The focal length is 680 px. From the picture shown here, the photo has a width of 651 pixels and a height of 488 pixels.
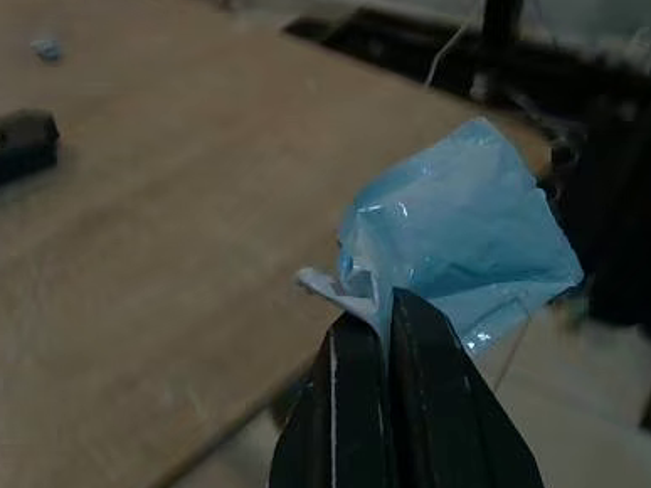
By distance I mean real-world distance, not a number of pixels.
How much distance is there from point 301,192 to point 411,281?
0.212 meters

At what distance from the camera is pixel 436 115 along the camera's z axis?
0.373 m

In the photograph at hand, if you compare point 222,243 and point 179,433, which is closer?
point 179,433

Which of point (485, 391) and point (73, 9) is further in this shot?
point (73, 9)

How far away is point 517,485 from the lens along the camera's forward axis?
7.1cm

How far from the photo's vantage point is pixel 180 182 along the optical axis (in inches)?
13.19

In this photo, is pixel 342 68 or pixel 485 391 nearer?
pixel 485 391

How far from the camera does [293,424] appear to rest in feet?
0.261

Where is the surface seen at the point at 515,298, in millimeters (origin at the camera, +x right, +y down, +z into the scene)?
(34, 10, 123)

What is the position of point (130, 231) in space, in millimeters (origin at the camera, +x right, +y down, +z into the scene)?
(-89, -6, 308)

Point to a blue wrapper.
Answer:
[461,238]

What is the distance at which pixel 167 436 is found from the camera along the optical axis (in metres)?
0.228

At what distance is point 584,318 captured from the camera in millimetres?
1221

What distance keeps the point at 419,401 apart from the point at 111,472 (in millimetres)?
170

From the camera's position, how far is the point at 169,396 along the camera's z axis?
240mm

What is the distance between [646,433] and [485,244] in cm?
105.4

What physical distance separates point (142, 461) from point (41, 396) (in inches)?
1.96

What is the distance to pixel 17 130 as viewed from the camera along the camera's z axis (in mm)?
340
